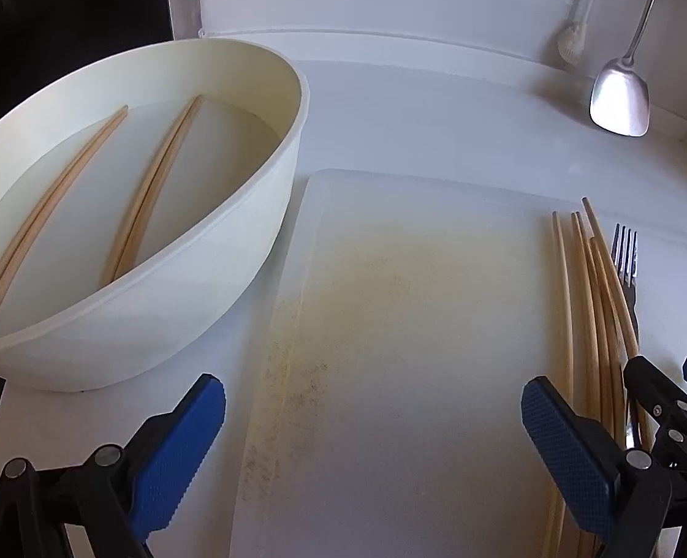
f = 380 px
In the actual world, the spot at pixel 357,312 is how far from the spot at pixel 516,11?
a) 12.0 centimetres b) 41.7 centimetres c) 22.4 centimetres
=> b) 41.7 centimetres
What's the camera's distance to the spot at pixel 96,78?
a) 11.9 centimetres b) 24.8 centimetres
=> b) 24.8 centimetres
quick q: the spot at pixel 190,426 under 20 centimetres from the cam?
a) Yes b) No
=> a) Yes
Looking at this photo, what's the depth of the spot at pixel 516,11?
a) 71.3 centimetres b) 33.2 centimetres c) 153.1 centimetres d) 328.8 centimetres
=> b) 33.2 centimetres
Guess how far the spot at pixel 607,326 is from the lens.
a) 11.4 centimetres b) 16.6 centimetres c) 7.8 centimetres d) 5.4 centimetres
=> b) 16.6 centimetres
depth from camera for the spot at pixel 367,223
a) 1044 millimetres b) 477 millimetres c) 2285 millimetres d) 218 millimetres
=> d) 218 millimetres
